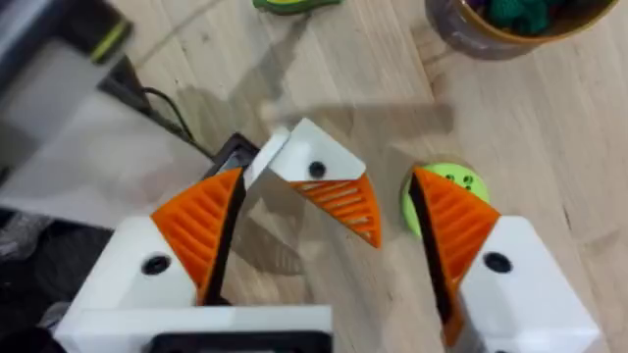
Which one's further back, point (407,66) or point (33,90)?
Point (407,66), it's more distant.
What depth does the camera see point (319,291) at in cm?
Somewhere near 42cm.
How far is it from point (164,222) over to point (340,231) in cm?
Just about 29cm.
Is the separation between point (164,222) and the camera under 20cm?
Yes.
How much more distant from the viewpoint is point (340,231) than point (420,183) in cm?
That's about 25cm.
